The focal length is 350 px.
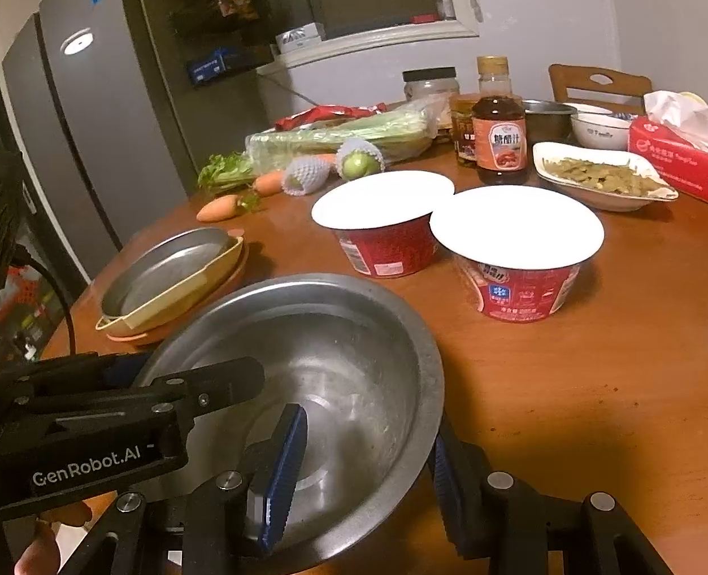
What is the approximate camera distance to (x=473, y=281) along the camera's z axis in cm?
19.3

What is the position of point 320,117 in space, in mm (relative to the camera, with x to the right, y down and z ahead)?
(-56, -281, 526)

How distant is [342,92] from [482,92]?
1162mm

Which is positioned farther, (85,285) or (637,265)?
(85,285)

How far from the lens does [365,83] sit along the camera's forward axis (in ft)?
4.147

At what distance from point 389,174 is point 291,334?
0.187m

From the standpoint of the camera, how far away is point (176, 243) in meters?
0.335

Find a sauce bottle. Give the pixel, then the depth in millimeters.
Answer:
(498,128), 322 millimeters

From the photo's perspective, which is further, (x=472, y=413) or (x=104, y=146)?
(x=104, y=146)

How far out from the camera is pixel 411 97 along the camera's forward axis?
20.74 inches

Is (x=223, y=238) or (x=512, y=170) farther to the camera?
(x=512, y=170)

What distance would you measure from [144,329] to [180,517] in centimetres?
19.8

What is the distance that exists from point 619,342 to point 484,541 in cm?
17.0

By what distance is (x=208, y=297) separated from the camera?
24.5 centimetres

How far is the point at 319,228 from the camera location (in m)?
0.366

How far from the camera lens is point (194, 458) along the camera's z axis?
0.146 metres

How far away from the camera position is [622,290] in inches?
7.62

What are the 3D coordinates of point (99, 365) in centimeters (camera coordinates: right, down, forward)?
(-12.9, 3.5, 13.9)
